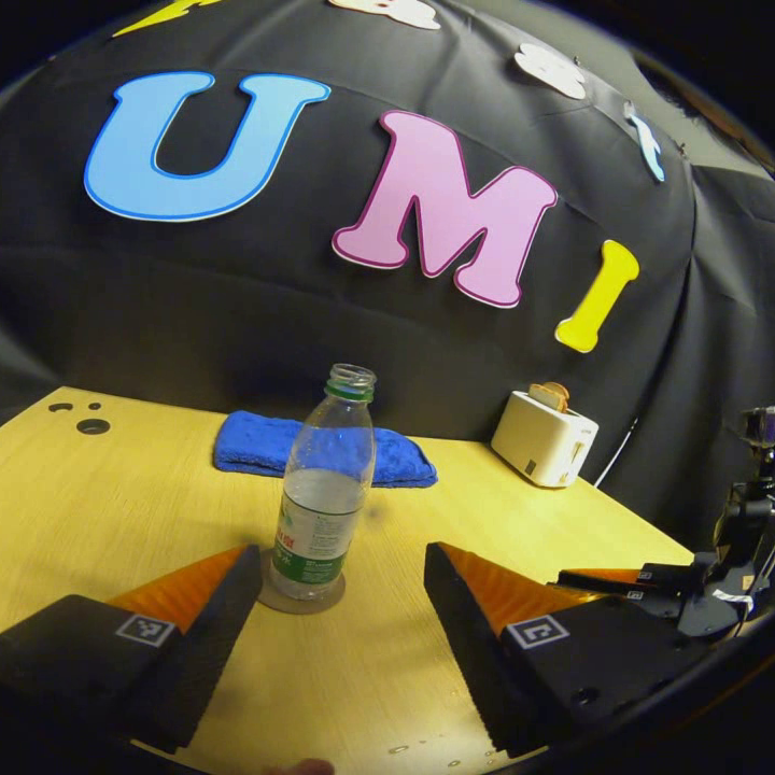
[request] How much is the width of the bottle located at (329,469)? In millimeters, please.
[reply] It's about 55 mm across.
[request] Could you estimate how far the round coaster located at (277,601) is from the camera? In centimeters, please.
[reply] Its depth is about 22.8 cm.
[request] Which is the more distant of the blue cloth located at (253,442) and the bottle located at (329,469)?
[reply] That's the blue cloth.
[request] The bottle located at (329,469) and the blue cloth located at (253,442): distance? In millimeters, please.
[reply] That's roughly 273 mm.
